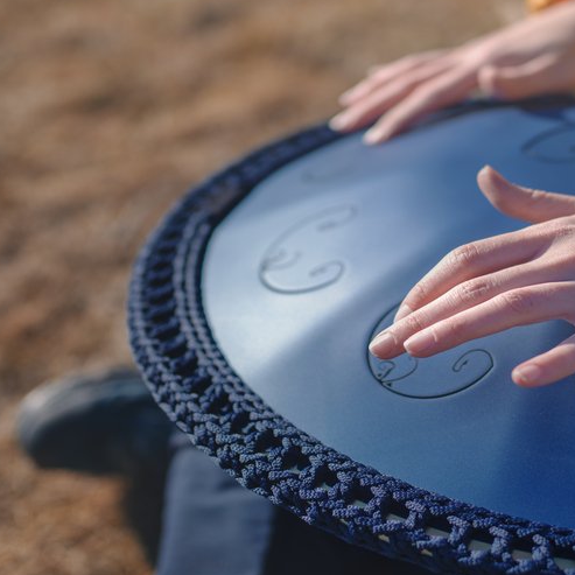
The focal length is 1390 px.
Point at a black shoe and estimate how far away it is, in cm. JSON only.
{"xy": [95, 425], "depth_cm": 99.8}
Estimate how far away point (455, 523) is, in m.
0.64
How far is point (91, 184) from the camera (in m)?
1.41
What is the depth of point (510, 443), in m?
0.67
